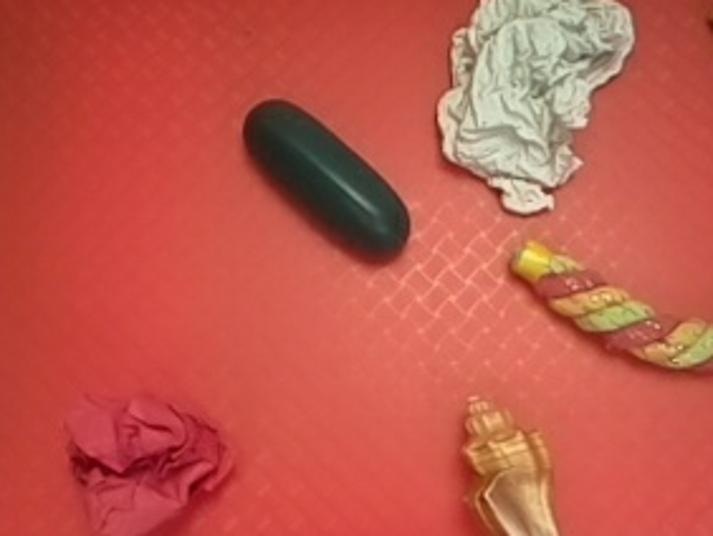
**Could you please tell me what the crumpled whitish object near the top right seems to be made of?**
It seems to be made of crumpled paper.

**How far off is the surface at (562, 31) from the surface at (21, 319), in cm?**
about 21.3 cm

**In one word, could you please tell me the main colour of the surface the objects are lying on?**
Red

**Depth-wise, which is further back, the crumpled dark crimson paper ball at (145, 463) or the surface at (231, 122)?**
the surface at (231, 122)

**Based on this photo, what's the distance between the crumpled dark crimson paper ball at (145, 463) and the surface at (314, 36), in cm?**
about 16.7 cm

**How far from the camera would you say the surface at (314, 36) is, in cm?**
about 32.0 cm

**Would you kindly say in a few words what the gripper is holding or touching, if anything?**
Nothing visible; no gripper in view

